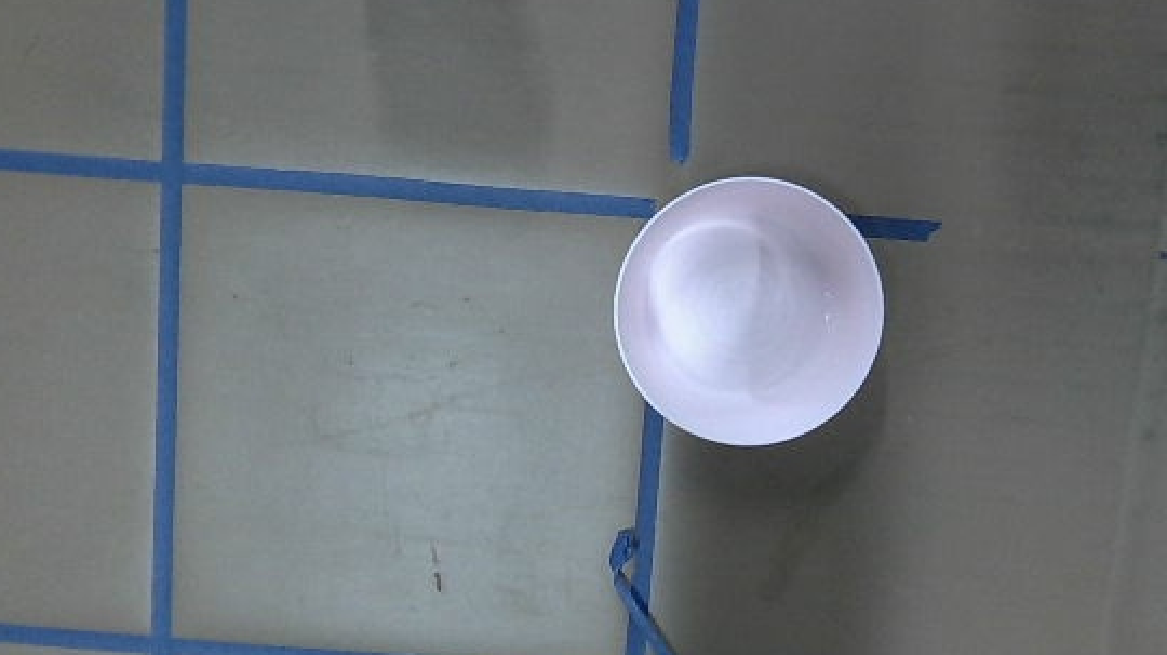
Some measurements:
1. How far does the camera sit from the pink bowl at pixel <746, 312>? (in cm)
48.4 centimeters
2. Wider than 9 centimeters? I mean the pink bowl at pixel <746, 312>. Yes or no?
yes
